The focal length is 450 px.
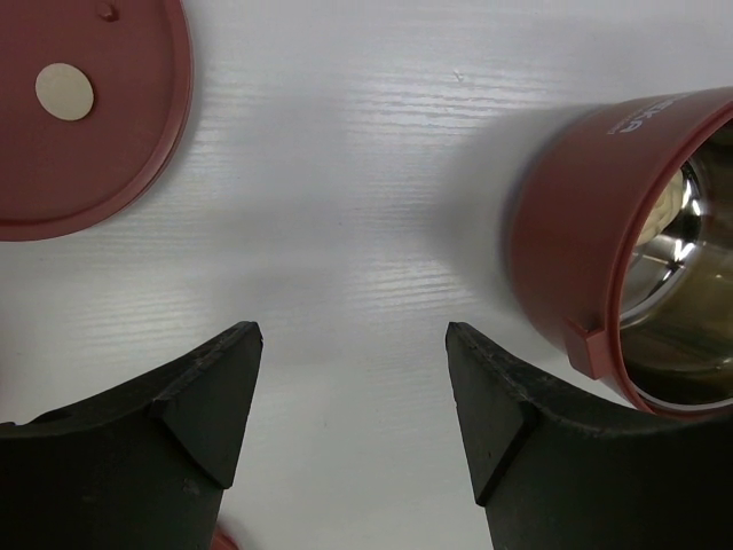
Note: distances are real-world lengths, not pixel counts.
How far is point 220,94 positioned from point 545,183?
15.5 cm

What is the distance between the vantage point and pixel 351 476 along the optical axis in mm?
275

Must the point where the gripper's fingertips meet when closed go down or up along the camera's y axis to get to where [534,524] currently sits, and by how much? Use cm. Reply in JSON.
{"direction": "down", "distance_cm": 2.6}

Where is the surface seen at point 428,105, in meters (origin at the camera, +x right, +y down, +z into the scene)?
(0.029, -0.086, 0.219)

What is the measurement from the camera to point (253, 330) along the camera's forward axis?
0.145m

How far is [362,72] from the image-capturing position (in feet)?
0.682

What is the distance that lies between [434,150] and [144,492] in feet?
0.643

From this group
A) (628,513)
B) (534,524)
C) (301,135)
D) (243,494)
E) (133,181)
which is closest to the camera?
(628,513)

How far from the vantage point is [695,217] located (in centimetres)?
25.2

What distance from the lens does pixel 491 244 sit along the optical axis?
250mm

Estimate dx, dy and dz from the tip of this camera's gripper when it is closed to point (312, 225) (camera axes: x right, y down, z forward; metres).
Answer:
(-0.023, -0.044, 0.074)

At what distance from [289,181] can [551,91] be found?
143 millimetres

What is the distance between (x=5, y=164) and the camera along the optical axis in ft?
0.592

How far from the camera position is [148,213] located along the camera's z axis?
20.5 centimetres

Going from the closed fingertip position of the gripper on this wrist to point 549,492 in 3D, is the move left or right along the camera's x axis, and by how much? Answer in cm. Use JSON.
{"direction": "right", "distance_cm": 3.4}

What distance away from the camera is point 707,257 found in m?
0.253

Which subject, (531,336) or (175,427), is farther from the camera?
(531,336)

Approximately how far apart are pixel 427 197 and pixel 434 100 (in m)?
0.047

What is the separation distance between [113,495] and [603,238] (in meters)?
0.167

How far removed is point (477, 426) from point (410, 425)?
0.170m

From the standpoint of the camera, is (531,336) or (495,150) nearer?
(495,150)

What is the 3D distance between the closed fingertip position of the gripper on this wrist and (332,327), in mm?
95

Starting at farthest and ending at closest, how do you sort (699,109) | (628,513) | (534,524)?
(699,109) → (534,524) → (628,513)

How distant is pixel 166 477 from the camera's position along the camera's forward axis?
0.082m

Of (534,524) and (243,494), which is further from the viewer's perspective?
(243,494)

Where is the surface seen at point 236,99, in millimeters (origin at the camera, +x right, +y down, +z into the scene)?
(-60, -81, 199)

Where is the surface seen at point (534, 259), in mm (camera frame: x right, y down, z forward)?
(78, -10, 212)
